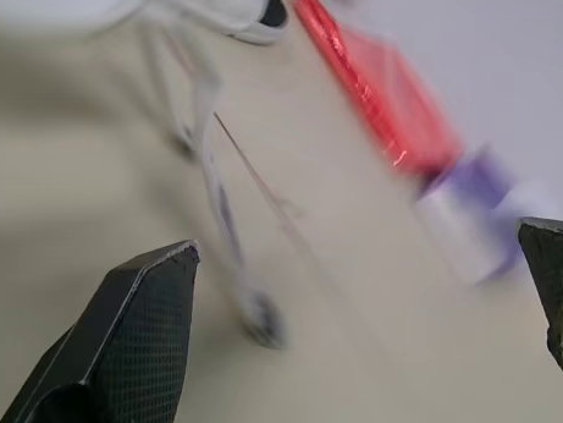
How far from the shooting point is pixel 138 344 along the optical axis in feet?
0.24

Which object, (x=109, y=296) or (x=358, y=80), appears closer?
(x=109, y=296)

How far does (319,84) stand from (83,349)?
14.86 inches

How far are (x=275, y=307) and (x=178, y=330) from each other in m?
0.15

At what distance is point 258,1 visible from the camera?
0.32 metres

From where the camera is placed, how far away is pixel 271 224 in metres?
0.27

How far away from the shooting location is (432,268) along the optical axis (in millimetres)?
414

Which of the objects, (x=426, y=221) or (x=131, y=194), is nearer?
(x=131, y=194)

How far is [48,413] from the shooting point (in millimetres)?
60

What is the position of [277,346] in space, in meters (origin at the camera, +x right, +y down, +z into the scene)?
(-0.001, 0.064, 0.225)

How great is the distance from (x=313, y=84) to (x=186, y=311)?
13.15 inches

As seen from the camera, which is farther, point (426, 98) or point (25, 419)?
point (426, 98)

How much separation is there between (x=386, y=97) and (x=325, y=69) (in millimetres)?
69

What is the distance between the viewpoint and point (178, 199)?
0.22 metres

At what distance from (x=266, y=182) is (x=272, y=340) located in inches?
3.77

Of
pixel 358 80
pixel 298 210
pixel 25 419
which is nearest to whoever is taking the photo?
pixel 25 419

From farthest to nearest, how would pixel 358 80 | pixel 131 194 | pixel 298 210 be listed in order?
pixel 358 80 → pixel 298 210 → pixel 131 194

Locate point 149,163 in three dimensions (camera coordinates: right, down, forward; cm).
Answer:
(-5.8, -2.1, 21.5)

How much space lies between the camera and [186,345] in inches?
3.78

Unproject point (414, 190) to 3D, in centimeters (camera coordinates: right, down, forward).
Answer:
(13.1, -2.0, 46.0)

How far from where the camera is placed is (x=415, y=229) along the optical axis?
1.397 ft

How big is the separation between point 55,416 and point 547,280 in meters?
0.08

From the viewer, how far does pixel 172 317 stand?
89 mm
